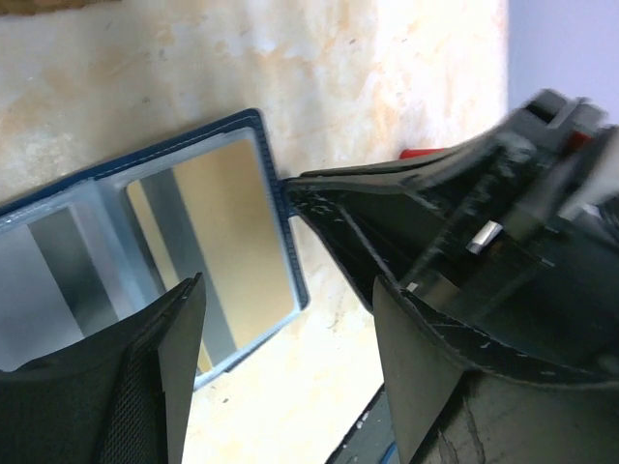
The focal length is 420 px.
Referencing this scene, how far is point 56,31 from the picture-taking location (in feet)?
0.41

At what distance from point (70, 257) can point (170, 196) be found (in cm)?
4.1

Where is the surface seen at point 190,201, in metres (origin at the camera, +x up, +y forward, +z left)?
(0.012, 0.161, 0.047)

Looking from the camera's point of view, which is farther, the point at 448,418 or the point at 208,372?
the point at 208,372

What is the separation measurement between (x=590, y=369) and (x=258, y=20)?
0.19 metres

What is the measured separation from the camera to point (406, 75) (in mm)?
332

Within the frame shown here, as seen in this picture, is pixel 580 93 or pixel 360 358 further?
pixel 580 93

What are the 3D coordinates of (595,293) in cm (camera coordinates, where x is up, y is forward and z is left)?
(-1.9, 13.3, -8.8)

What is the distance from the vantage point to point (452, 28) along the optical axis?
1.317 ft

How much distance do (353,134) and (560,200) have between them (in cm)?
17.2

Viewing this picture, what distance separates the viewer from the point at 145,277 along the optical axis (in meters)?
0.15

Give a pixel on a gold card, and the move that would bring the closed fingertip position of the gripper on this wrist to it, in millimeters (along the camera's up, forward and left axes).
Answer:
[210,232], offset (19, 21, 33)

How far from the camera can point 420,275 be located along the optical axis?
0.16 metres

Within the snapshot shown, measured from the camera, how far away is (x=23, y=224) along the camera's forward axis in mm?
121

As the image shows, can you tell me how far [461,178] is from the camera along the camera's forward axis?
0.468 ft

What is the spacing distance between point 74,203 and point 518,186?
0.14 m

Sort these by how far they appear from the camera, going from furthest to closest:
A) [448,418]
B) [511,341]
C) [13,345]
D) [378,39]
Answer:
[378,39] → [511,341] → [13,345] → [448,418]

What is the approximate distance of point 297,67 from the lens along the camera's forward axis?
0.731 feet
